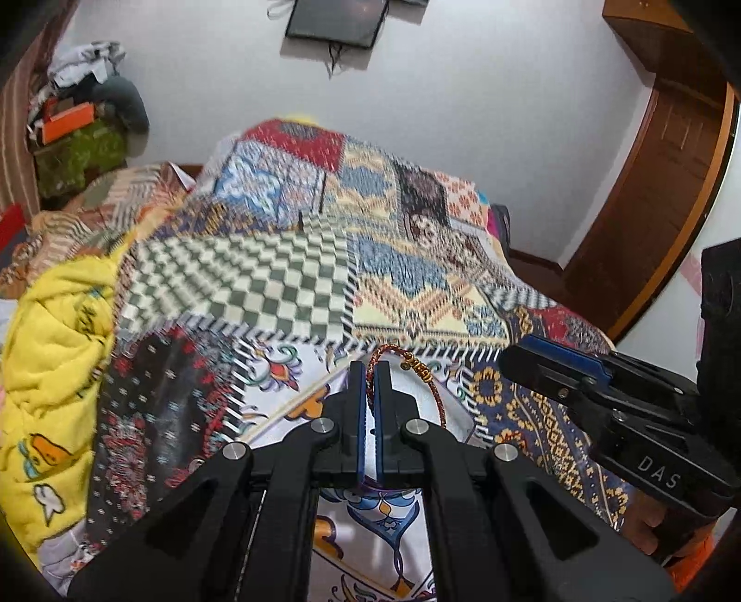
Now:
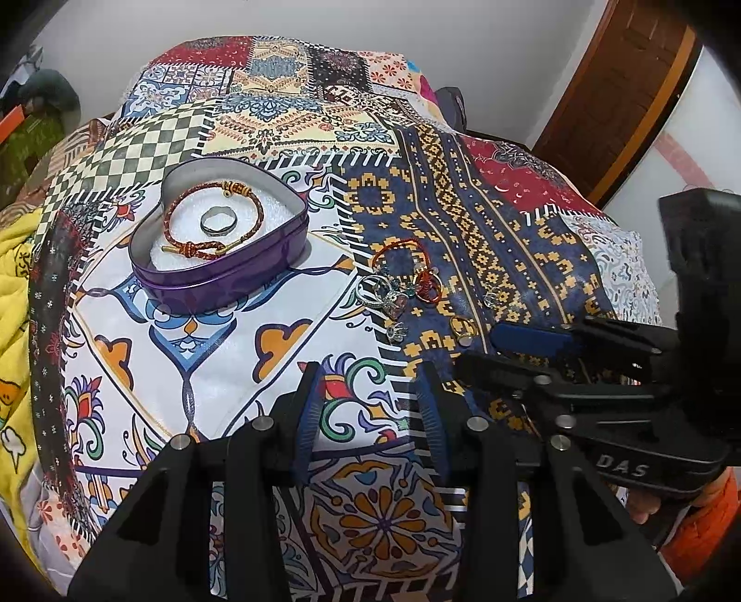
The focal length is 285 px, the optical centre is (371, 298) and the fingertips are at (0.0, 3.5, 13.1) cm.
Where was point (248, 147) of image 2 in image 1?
[398, 329]
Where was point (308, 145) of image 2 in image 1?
[449, 338]
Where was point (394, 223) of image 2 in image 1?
[504, 413]
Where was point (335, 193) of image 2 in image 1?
[464, 384]
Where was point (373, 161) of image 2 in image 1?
[493, 357]
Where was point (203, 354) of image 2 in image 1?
[401, 529]
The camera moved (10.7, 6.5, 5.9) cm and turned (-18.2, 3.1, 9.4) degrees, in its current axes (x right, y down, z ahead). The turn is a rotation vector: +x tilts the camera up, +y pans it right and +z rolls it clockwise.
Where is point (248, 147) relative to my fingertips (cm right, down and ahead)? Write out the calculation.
In image 1: (398, 329)
Lens distortion: too large to triangulate
Estimated depth ≈ 19.1 cm
Right of the camera ≈ -9.9 cm
Down from the camera ≈ -12.1 cm
Offset = (right, down, depth) − fingertips = (-9.9, -12.1, 19.1) − (0.0, 3.5, 13.1) = (-9.9, -15.6, 6.0) cm
Between the fingers? no
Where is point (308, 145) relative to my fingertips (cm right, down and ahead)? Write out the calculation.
In image 1: (449, 338)
Lens distortion: too large to triangulate
Estimated depth ≈ 20.0 cm
Right of the camera ≈ -5.0 cm
Down from the camera ≈ -12.2 cm
Offset = (right, down, depth) − fingertips = (-5.0, -12.2, 20.0) − (0.0, 3.5, 13.1) = (-5.0, -15.7, 6.9) cm
Between the fingers? no
